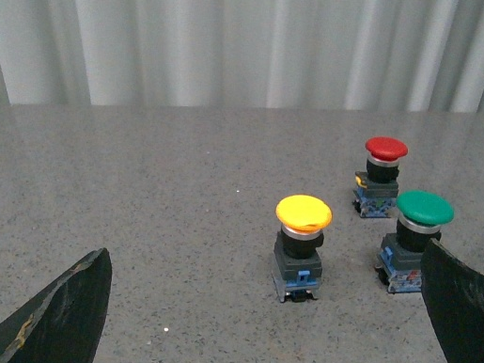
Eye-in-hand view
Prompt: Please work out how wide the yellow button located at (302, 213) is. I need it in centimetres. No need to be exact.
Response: About 4 centimetres, judging by the image.

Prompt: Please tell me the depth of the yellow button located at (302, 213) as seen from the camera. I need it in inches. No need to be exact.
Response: Around 10 inches.

